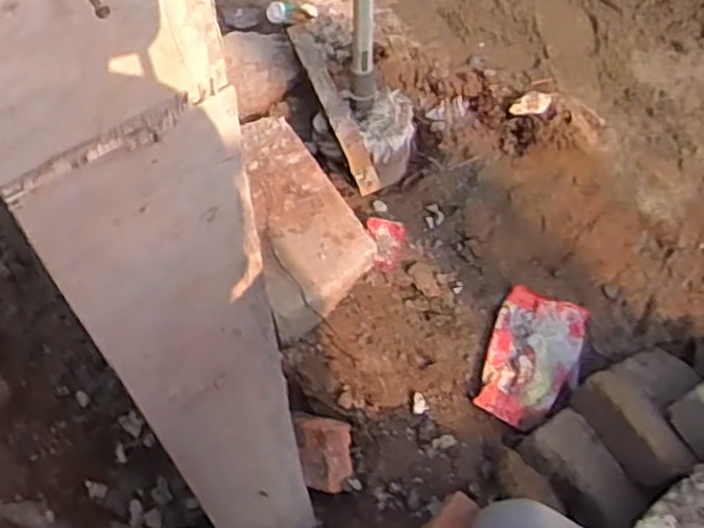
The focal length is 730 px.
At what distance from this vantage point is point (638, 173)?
120.2cm

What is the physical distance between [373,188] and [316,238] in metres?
0.136

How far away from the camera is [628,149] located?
1229 millimetres

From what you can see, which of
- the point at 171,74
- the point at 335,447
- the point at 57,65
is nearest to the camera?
the point at 57,65

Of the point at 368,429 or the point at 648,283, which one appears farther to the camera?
the point at 648,283

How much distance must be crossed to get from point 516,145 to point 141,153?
1.021 metres

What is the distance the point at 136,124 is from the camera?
1.109ft

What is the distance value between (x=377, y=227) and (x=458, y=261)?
0.466 ft

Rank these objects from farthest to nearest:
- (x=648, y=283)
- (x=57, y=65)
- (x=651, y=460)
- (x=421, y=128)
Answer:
(x=421, y=128)
(x=648, y=283)
(x=651, y=460)
(x=57, y=65)

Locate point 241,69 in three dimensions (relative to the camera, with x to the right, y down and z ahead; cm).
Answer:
(-20.2, -35.4, 134.1)

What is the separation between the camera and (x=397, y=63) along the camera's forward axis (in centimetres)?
139.6

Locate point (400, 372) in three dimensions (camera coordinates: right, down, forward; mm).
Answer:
(71, 160, 1079)

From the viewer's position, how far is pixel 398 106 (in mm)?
1251

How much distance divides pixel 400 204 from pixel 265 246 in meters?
0.281

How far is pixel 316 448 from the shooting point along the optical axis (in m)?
1.015

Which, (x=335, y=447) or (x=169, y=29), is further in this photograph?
(x=335, y=447)

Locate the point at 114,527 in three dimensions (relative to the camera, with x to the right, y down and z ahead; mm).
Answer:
(-287, 319, 875)

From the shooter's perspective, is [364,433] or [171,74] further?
[364,433]

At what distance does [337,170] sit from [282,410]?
687 millimetres

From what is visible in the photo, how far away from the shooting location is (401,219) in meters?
1.256

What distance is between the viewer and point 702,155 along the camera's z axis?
3.862 ft

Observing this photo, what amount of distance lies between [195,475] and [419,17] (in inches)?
41.66

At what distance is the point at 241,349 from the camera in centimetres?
55.1
